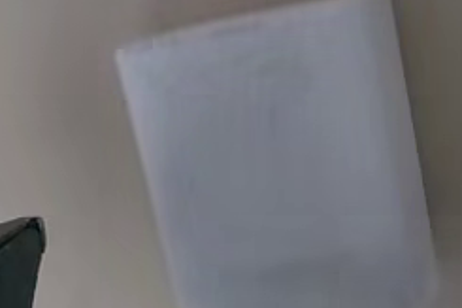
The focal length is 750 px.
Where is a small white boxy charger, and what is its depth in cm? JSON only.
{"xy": [270, 118], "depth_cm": 9.3}
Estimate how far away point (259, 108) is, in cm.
9.3
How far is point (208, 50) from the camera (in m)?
0.094
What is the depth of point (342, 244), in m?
0.096
